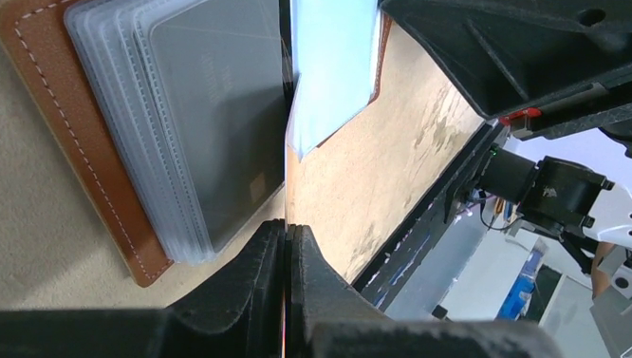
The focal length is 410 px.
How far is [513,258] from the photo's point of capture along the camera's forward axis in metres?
3.20

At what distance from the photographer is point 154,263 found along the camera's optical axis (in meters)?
0.14

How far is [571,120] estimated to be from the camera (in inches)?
7.30

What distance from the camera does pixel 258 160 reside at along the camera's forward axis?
0.485 feet

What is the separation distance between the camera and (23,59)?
8.2 centimetres

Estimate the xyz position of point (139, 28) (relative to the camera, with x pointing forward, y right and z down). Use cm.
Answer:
(8.8, -3.9, -3.3)

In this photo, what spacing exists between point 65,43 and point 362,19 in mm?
125

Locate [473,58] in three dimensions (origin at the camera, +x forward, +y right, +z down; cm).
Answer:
(18.7, 7.3, -5.6)

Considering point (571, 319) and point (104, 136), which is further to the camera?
point (571, 319)

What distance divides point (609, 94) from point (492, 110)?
0.154 ft

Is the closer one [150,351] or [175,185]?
[150,351]

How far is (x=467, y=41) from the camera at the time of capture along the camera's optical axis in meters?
0.18

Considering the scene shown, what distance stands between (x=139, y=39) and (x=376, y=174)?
22.8 centimetres

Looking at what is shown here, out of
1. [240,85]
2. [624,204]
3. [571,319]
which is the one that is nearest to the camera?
[240,85]

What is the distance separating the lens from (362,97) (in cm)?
21.2

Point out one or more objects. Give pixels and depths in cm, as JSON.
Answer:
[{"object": "dark card", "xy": [217, 93], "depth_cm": 11.7}, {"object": "card holder", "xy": [42, 84], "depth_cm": 8.7}]

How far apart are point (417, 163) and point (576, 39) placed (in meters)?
0.22

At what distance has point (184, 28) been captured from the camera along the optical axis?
9.8 centimetres
